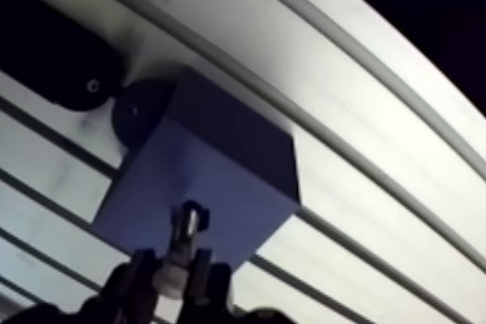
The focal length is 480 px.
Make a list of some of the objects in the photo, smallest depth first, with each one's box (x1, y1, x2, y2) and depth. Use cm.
1. blue box: [91, 70, 299, 270], 20.3 cm
2. black plastic part: [111, 79, 174, 151], 25.6 cm

